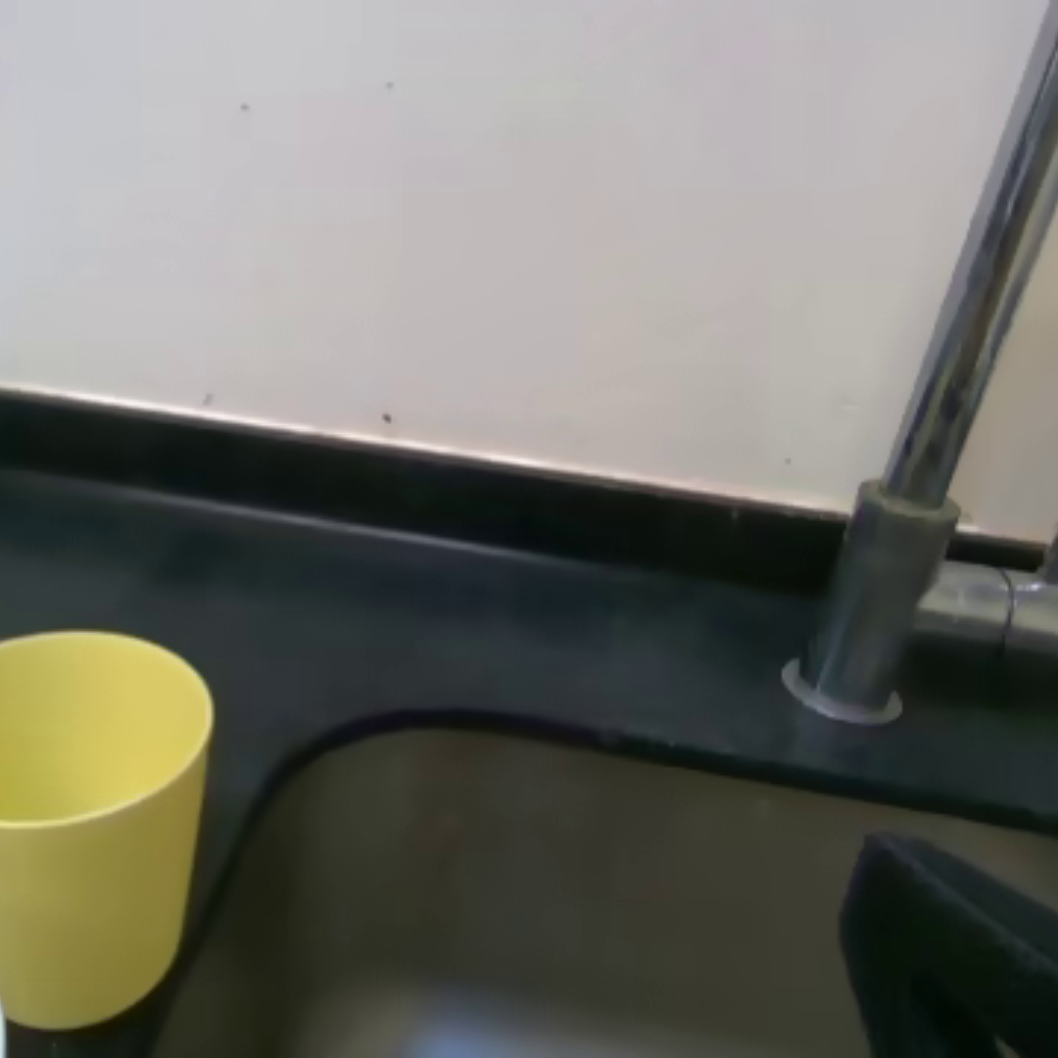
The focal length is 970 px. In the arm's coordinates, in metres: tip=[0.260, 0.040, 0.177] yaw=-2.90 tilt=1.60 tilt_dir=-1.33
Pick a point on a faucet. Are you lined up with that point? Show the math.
Faucet: pixel (953, 445)
Spot straight below the gripper: below the picture
Offset right in the picture ≈ 0.209 m
Offset up in the picture ≈ 0.264 m
Picture right, in the arm's axes = (cos(yaw), sin(yaw)) = (cos(-2.90), sin(-2.90)) = (-0.971, -0.239)
Picture up, in the arm's axes = (-sin(yaw), cos(yaw)) = (0.239, -0.971)
Move = offset right * picture right + offset up * picture up = 0.209 * (-0.971, -0.239) + 0.264 * (0.239, -0.971) = (-0.140, -0.306) m
Goal = tip + move = (0.260, 0.040) + (-0.140, -0.306) = (0.120, -0.266) m
Distance to move = sqrt((-0.140)^2 + (-0.306)^2) = 0.337 m
Lined up (within 0.02 m)? 0.337 >= 0.02, so no
